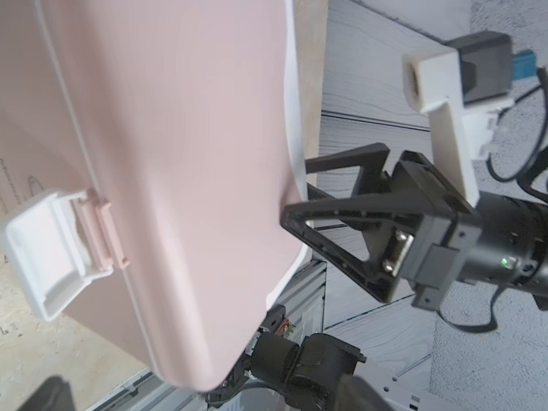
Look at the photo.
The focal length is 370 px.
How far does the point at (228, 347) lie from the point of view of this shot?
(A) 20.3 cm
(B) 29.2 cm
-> (A)
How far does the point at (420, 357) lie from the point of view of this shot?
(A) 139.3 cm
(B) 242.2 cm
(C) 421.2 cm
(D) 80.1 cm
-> (D)
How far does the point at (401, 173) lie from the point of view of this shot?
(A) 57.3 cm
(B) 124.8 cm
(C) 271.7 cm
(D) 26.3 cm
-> (D)
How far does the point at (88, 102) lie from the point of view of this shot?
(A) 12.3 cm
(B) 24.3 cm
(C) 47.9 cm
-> (A)
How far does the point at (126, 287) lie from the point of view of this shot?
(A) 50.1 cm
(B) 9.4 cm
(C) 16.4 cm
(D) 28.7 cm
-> (C)
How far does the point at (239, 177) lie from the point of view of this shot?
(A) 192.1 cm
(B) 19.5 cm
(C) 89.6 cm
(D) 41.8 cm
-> (B)
